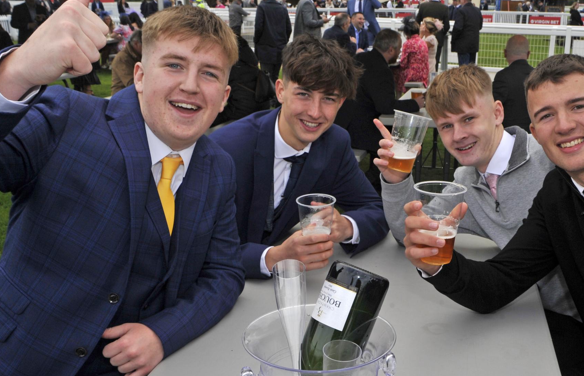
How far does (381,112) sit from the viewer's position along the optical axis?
6.05 meters

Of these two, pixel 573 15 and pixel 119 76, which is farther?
pixel 573 15

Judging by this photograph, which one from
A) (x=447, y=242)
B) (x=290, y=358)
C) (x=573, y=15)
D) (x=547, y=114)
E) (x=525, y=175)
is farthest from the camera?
(x=573, y=15)

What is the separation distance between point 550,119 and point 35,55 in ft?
5.23

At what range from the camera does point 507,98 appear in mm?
5799

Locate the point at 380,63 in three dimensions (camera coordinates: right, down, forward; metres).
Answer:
(0.95, -1.32, 6.01)

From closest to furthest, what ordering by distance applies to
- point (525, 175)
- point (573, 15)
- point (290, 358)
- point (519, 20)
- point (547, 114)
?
point (290, 358), point (547, 114), point (525, 175), point (573, 15), point (519, 20)

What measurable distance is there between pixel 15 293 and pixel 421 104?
5.76 m

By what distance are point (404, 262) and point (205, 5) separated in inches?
808

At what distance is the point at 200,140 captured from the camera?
1937 mm

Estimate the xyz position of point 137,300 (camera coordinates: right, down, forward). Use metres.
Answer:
(-0.47, 0.34, 1.71)

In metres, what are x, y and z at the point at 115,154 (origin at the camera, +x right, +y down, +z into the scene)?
(-0.51, -0.09, 1.65)

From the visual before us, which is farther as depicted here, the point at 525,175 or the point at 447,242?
the point at 525,175

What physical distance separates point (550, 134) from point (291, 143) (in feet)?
3.83

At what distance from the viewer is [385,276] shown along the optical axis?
6.53ft

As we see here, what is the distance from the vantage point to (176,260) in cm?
171

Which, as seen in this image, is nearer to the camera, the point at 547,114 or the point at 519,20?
the point at 547,114

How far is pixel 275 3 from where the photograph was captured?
11.3 metres

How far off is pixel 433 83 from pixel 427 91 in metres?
0.05

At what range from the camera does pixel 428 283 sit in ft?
6.30

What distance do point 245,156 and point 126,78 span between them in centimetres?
392

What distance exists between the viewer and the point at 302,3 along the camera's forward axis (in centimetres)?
1229

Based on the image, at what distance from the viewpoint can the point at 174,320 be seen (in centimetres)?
155
